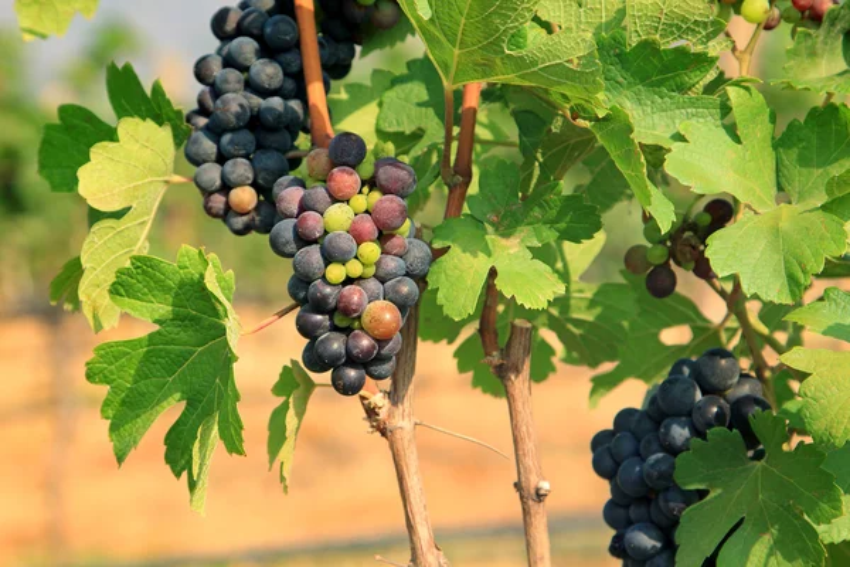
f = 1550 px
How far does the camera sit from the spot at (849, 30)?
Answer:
around 72.6 cm
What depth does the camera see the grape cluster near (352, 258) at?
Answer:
around 65.6 cm
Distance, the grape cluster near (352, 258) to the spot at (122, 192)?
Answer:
around 14.3 cm
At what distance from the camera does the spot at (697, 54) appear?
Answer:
around 66.1 cm
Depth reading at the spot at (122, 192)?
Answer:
around 73.7 cm
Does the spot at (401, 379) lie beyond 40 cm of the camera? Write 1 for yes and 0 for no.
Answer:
1
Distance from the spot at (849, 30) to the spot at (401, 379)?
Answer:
around 26.6 cm
